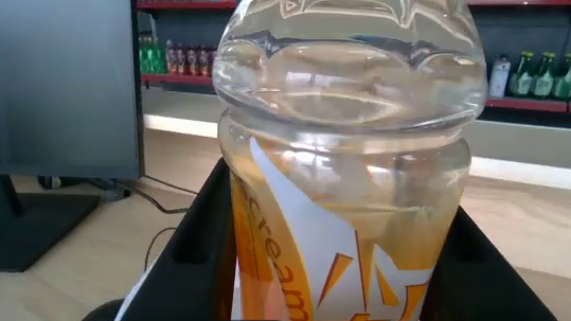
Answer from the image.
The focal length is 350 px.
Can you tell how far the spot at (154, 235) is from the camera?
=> 50.7 centimeters
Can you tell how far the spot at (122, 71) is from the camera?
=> 43.2 centimeters
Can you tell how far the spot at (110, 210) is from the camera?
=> 57.1 centimeters
